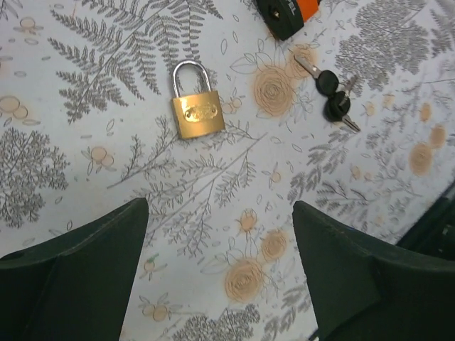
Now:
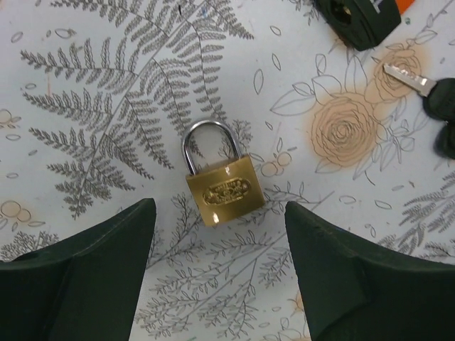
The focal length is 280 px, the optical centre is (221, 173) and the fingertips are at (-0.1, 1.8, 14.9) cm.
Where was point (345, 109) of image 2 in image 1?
[274, 77]
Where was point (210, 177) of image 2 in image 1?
[190, 100]
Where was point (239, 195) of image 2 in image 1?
[209, 116]
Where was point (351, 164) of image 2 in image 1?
[278, 115]
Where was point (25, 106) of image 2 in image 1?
[49, 20]
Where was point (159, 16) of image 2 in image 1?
out of view
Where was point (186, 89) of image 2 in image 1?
[177, 40]
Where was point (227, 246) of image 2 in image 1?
[193, 166]
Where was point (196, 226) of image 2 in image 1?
[171, 145]
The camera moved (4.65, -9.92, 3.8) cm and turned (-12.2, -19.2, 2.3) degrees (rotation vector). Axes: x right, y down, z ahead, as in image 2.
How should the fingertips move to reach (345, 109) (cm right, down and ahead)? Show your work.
Match in image 1: (274, 77)
Lens distortion: small
Without the rotation = (274, 77) rotated by (12.2, 19.2, -2.3) degrees = (389, -22)
Disparity in y = -22 - 109 = -131 px
Pixels from centre = -22 - 173 = -195 px
Depth = (focal length * move down - pixels from centre * move ahead) / disparity = (280 * (-9.92) - (-195) * 3.8) / (-131) = (-2777.6 - (-741)) / (-131) = -2036.6 / (-131) = 15.5 cm
Right of the camera = (x - centre x) * depth / focal length = (345 - 221) * 15.5 / 280 = 6.9 cm
Down from the camera = (y - centre y) * depth / focal length = (109 - 173) * 15.5 / 280 = -3.5 cm
Offset = (right, down, depth) - fingertips = (6.9, -3.5, 15.5) - (-0.1, 1.8, 14.9) = (7.0, -5.3, 0.6) cm
Between the fingers? no
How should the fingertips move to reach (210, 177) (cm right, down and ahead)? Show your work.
Match in image 1: (190, 100)
Lens distortion: small
Without the rotation = (190, 100) rotated by (12.2, 19.2, -2.3) degrees = (282, 28)
Disparity in y = 28 - 177 = -149 px
Pixels from centre = 28 - 173 = -145 px
Depth = (focal length * move down - pixels from centre * move ahead) / disparity = (280 * (-9.92) - (-145) * 3.8) / (-149) = (-2777.6 - (-551)) / (-149) = -2226.6 / (-149) = 14.9 cm
Right of the camera = (x - centre x) * depth / focal length = (210 - 221) * 14.9 / 280 = -0.6 cm
Down from the camera = (y - centre y) * depth / focal length = (177 - 173) * 14.9 / 280 = 0.2 cm
Offset = (right, down, depth) - fingertips = (-0.6, 0.2, 14.9) - (-0.1, 1.8, 14.9) = (-0.5, -1.6, 0.0) cm
Between the fingers? maybe
